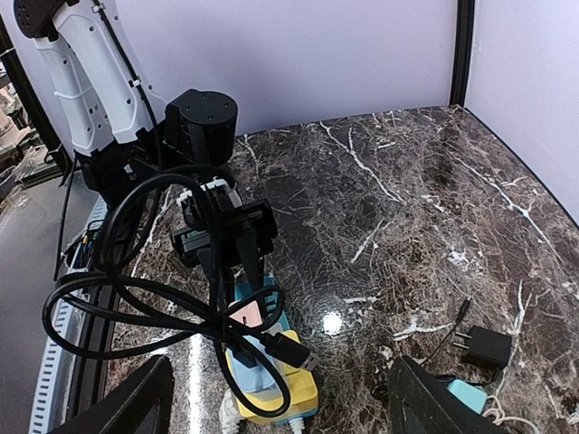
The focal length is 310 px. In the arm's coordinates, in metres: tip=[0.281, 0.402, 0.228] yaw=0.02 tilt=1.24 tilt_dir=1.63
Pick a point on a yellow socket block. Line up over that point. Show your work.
Yellow socket block: pixel (300, 380)
Spot straight below the gripper: (312, 433)
Gap right in the image ≈ -0.004 m
Gap up in the image ≈ 0.037 m
Image right, in the arm's axes = (cos(yaw), sin(yaw)) = (cos(0.02), sin(0.02)) = (1.000, 0.020)
Image up, in the arm's axes = (-sin(yaw), cos(yaw)) = (-0.020, 1.000)
Move = gap right * image right + gap up * image up = -0.004 * (1.000, 0.020) + 0.037 * (-0.020, 1.000) = (-0.005, 0.037) m
Target = tip + move = (0.281, 0.402) + (-0.005, 0.037) = (0.276, 0.439) m
Length of the move = sqrt((-0.005)^2 + 0.037^2) = 0.037 m
Already lined up (within 0.02 m)? 0.037 >= 0.02, so no
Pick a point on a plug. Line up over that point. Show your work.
Plug: pixel (487, 347)
Spot straight below the gripper: (312, 433)
Gap right in the image ≈ 0.181 m
Gap up in the image ≈ 0.051 m
Image right, in the arm's axes = (cos(yaw), sin(yaw)) = (cos(0.02), sin(0.02)) = (1.000, 0.020)
Image up, in the arm's axes = (-sin(yaw), cos(yaw)) = (-0.020, 1.000)
Move = gap right * image right + gap up * image up = 0.181 * (1.000, 0.020) + 0.051 * (-0.020, 1.000) = (0.180, 0.055) m
Target = tip + move = (0.281, 0.402) + (0.180, 0.055) = (0.461, 0.457) m
Length of the move = sqrt(0.180^2 + 0.055^2) = 0.188 m
Already lined up (within 0.02 m)? 0.188 >= 0.02, so no
